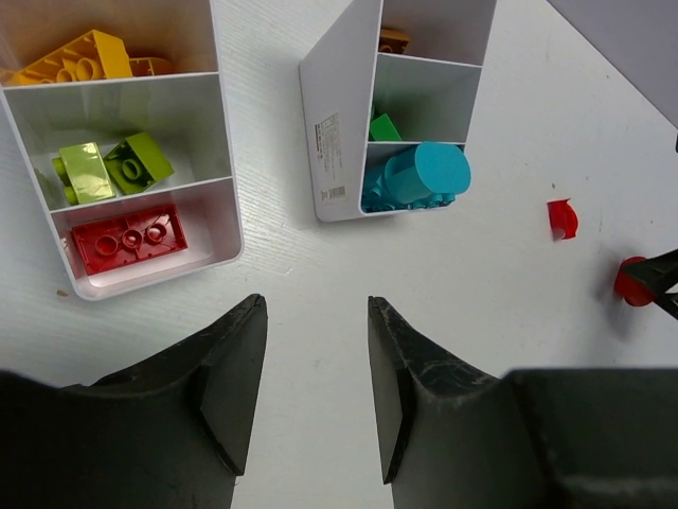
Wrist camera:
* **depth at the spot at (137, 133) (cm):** 28
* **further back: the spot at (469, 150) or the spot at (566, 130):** spot at (566, 130)
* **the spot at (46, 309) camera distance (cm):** 27
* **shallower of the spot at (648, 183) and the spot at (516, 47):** spot at (516, 47)
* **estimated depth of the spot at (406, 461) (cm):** 7
